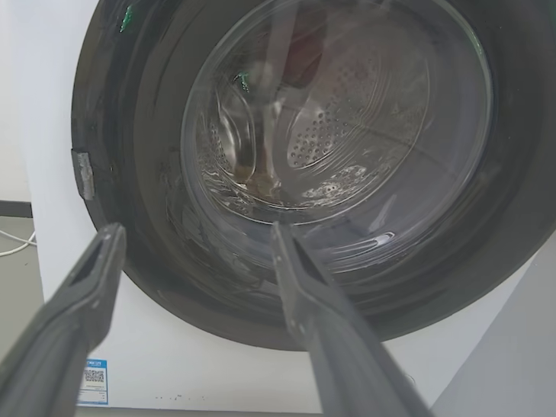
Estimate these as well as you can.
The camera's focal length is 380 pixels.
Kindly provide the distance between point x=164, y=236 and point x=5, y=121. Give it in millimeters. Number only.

783

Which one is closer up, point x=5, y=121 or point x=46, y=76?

point x=46, y=76

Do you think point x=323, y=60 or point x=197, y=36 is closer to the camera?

point x=197, y=36

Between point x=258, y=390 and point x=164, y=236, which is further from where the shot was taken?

point x=258, y=390

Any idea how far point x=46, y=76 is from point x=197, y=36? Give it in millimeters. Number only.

141

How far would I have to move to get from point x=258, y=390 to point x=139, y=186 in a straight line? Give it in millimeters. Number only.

397

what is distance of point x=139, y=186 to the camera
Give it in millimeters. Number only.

349

